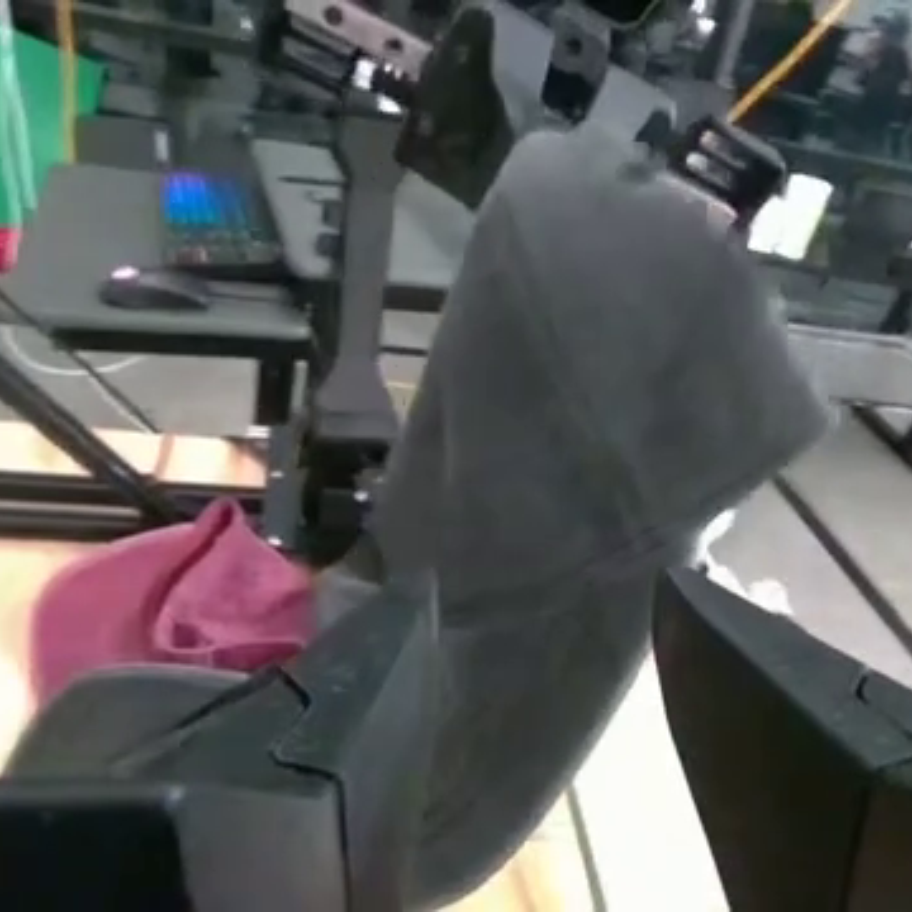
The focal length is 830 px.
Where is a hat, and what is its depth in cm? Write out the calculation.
Pixel: (186, 596)
Edges: (35, 616), (308, 574)
Size in pixels = sqrt((308 - 35)^2 + (616 - 574)^2) = 276 px
Actual size ≈ 21.3 cm
Distance = focal length * actual size / size in pixels = 830 * 21.3 / 276 = 64.1 cm
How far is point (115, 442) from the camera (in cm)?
86.4
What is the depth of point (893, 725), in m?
0.064
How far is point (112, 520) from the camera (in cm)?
73.4
